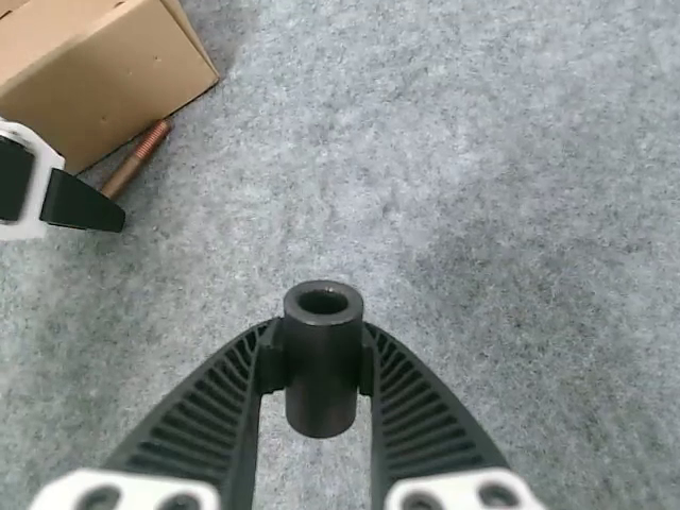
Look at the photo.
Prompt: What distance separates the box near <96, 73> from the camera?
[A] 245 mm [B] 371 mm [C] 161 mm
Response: [A]

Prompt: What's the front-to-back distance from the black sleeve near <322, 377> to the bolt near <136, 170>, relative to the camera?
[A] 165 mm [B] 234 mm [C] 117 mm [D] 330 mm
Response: [A]

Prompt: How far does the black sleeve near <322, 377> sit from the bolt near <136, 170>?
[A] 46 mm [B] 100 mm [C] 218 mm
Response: [C]

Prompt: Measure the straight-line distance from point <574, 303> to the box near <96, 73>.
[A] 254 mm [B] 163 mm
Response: [A]

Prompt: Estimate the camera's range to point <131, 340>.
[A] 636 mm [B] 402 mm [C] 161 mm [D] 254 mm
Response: [D]

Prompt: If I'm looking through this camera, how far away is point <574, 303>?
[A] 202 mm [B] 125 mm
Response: [A]

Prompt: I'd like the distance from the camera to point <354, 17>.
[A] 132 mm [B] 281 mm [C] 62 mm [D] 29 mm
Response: [B]

